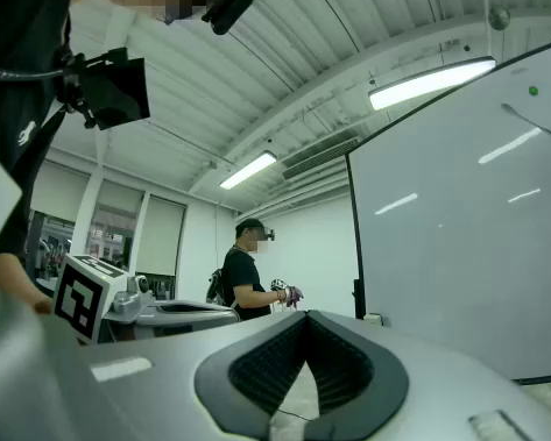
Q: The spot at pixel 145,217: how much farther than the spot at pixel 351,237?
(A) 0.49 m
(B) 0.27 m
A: A
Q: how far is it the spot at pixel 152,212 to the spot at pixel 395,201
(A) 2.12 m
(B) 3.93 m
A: B
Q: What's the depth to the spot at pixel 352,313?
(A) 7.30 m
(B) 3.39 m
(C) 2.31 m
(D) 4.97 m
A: C
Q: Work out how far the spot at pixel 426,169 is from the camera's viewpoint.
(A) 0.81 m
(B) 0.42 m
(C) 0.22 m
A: B
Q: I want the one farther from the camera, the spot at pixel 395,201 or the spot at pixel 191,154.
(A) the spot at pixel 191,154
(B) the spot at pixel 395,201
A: A
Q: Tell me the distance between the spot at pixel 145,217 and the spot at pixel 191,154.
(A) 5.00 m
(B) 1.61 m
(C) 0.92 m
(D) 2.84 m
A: B
